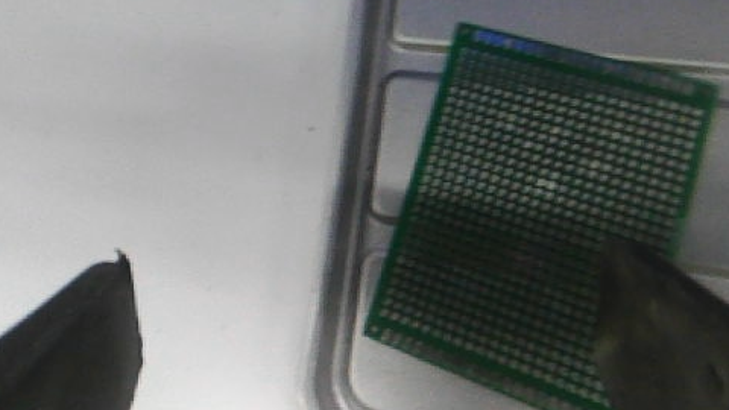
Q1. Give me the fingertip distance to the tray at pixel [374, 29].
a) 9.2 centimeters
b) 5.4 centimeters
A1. a

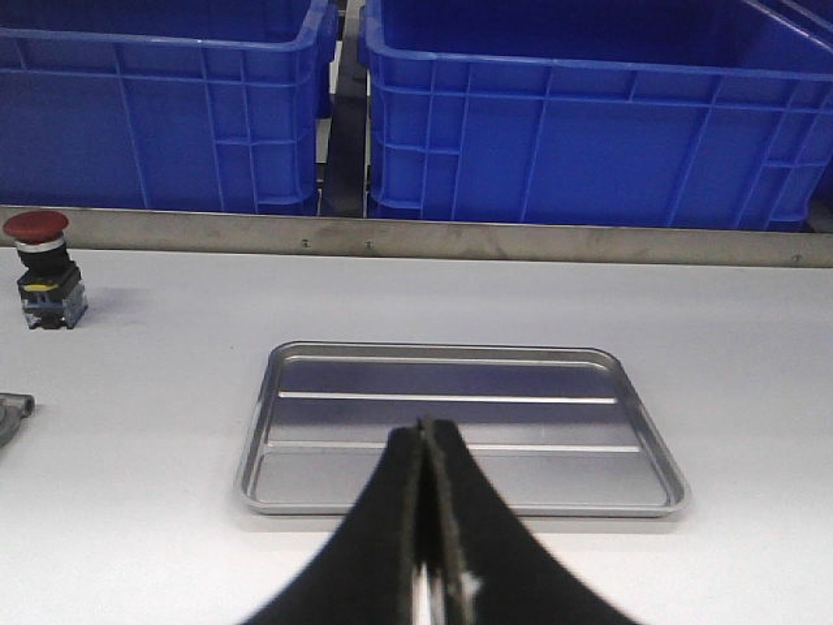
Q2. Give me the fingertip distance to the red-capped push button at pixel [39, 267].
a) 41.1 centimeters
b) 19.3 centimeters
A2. a

